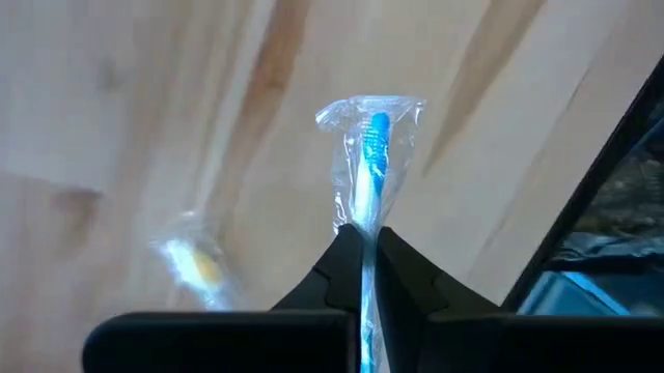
(1) camera to point (221, 34) distance pls
Answer in centimetres.
Solution: approximately 13.4 cm
(2) distance camera the toothbrush located at (371, 166)
Answer in centimetres.
Solution: approximately 10.6 cm
(3) Tell me the distance between the camera and point (25, 27). Answer in centimetres.
Solution: approximately 11.6 cm
(4) Judging by depth only, is point (76, 99) nearer to the viewer than point (394, 349)? (Y/N)
Solution: N
